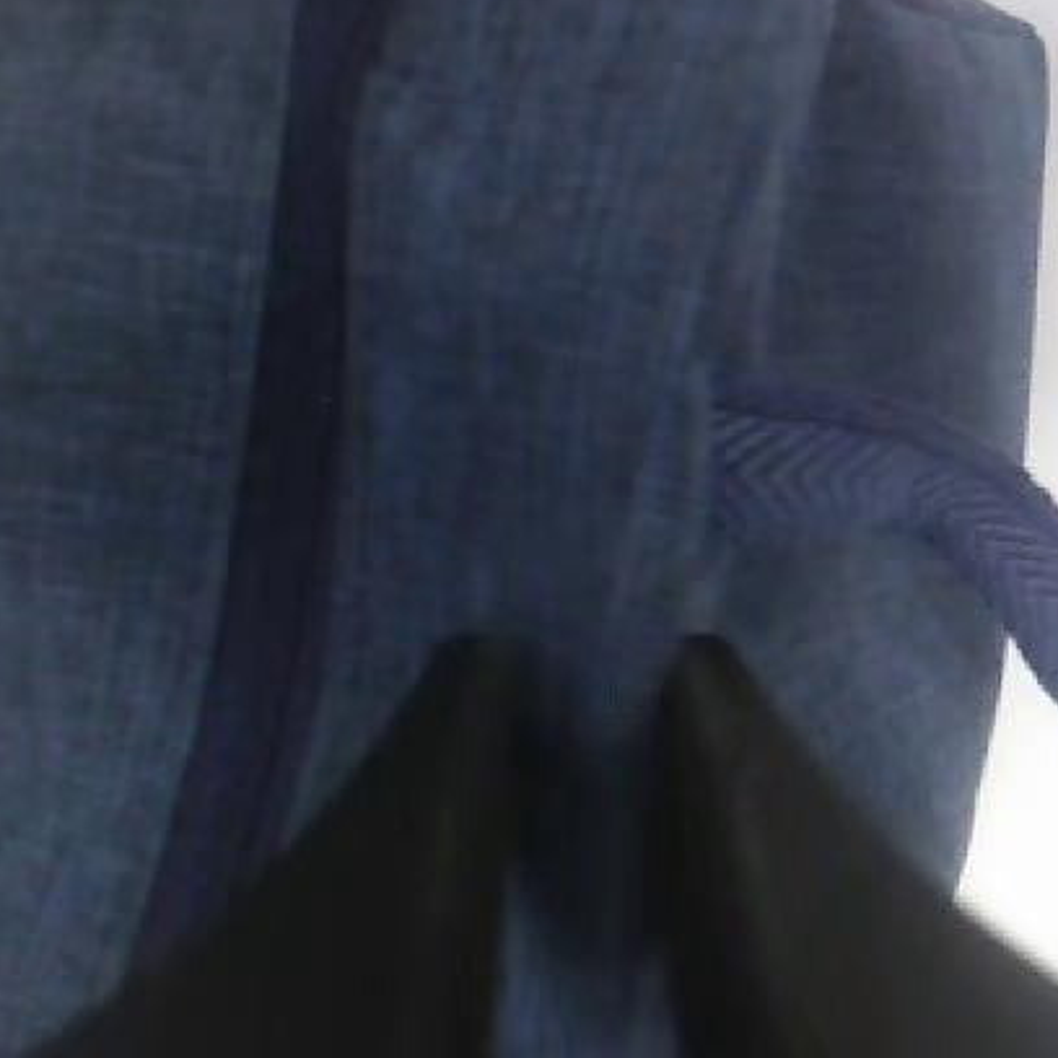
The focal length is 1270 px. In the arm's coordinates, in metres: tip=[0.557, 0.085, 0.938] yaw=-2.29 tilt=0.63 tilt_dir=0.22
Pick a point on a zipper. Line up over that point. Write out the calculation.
Zipper: at (294, 330)
Where the gripper would land: (930, 585)
Offset right in the picture ≈ -0.021 m
Offset up in the picture ≈ 0.039 m
Picture right, in the arm's axes = (cos(yaw), sin(yaw)) = (cos(-2.29), sin(-2.29)) = (-0.659, -0.752)
Picture up, in the arm's axes = (-sin(yaw), cos(yaw)) = (0.752, -0.659)
Move = offset right × picture right + offset up × picture up = -0.021 × (-0.659, -0.752) + 0.039 × (0.752, -0.659) = (0.043, -0.010) m
Goal = tip + move = (0.557, 0.085) + (0.043, -0.010) = (0.600, 0.075) m
Distance to move = √(0.043² + (-0.010)²) = 0.044 m
Lined up before the move (within 0.02 m)? 0.044 ≥ 0.02, so no
